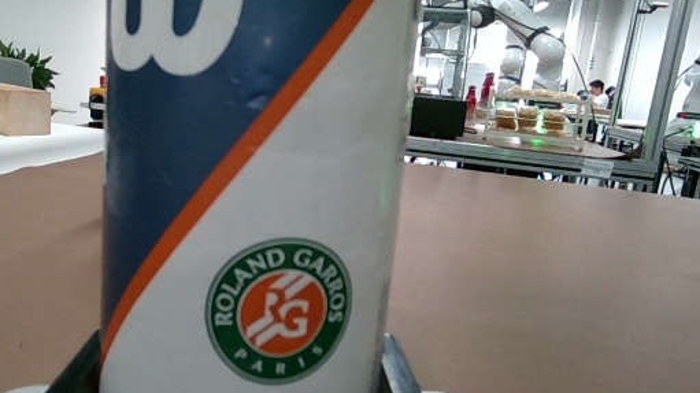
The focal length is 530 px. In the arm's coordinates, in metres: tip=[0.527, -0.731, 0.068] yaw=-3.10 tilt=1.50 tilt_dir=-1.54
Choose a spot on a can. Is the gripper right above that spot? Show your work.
Can: pixel (259, 152)
Spot straight below the gripper: below the image
Offset right in the image ≈ 0.001 m
Offset up in the image ≈ -0.056 m (measured in the arm's xy plane; from this camera angle, the point appears above the landing spot)
Image right, in the arm's axes = (cos(yaw), sin(yaw)) = (cos(-3.10), sin(-3.10)) = (-0.999, -0.042)
Image up, in the arm's axes = (-sin(yaw), cos(yaw)) = (0.042, -0.999)
Move = offset right × image right + offset up × image up = 0.001 × (-0.999, -0.042) + (-0.056) × (0.042, -0.999) = (-0.003, 0.056) m
Goal = tip + move = (0.527, -0.731) + (-0.003, 0.056) = (0.524, -0.675) m
Length of the move = √((-0.003)² + 0.056²) = 0.056 m
Lined up (within 0.02 m)? 0.056 ≥ 0.02, so no
